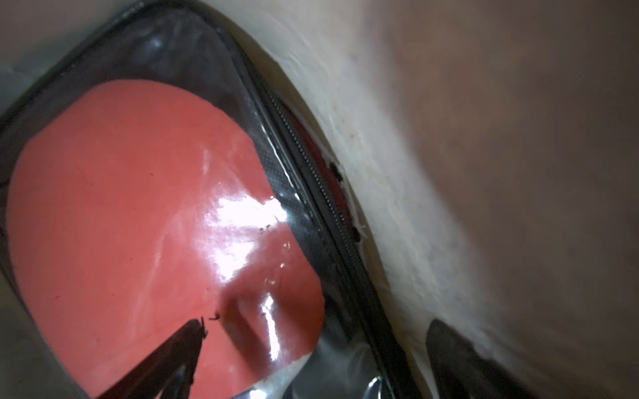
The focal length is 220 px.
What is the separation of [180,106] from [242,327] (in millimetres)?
107

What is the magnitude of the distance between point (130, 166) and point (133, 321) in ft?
0.25

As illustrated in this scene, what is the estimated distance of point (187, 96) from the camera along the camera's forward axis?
106 mm

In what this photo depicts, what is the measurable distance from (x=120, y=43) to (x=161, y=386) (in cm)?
13.3

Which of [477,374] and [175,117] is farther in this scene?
[175,117]

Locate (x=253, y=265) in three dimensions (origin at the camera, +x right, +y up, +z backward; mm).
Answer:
(-30, -31, -115)

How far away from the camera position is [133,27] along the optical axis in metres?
0.10

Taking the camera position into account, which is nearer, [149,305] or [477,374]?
[477,374]

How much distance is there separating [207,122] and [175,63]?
0.03 metres

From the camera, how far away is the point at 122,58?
10.4cm

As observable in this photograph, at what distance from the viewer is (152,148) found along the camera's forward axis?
10.8 centimetres

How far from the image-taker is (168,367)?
7.3 cm

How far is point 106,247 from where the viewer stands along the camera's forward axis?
0.375ft

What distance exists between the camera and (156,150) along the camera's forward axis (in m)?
0.11

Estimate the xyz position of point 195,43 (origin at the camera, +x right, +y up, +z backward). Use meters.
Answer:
(-0.054, 0.067, -0.103)

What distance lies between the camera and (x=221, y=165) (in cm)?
11.0

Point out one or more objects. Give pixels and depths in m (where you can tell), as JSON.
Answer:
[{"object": "red paddle", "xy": [138, 207], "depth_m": 0.112}, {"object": "bag wall", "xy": [397, 207]}]
